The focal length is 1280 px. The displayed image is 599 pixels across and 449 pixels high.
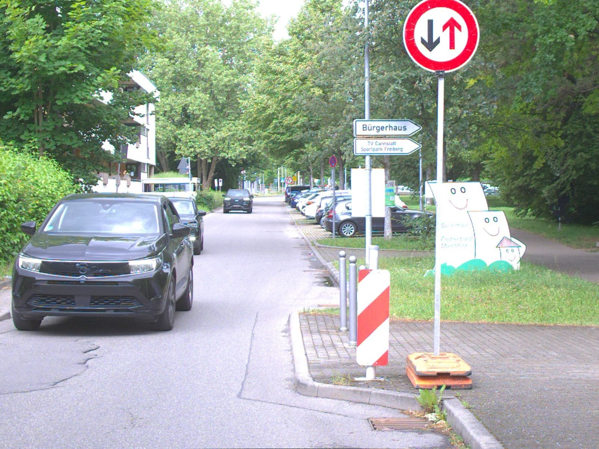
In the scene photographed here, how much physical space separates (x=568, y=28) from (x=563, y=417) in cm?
1824

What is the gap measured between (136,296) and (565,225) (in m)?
38.2

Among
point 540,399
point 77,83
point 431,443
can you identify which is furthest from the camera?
point 77,83

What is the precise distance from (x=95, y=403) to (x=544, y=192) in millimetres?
44410

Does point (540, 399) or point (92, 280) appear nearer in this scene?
point (540, 399)

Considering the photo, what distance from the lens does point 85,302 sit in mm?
14766

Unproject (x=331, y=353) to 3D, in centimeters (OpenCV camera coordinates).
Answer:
(32, 127, 1273)

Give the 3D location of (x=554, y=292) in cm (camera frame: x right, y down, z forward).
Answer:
(411, 108, 2069)

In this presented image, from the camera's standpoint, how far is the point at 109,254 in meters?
14.5

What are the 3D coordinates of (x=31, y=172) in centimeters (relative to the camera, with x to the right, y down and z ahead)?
(-561, -109, 2681)

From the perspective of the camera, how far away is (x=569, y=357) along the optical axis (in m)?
12.7

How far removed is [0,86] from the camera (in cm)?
3193

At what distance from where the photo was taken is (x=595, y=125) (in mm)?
47804

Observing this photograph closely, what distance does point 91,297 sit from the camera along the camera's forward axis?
1455 centimetres

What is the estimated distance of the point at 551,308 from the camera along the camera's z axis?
720 inches

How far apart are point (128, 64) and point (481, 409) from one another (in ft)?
87.7

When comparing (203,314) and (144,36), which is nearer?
(203,314)

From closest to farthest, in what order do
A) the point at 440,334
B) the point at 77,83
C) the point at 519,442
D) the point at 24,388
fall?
the point at 519,442, the point at 24,388, the point at 440,334, the point at 77,83

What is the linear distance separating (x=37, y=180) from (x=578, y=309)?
12826mm

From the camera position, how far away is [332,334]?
47.8 feet

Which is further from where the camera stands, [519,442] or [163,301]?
[163,301]

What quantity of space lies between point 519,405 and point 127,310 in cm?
659

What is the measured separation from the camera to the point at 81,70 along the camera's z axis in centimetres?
3129
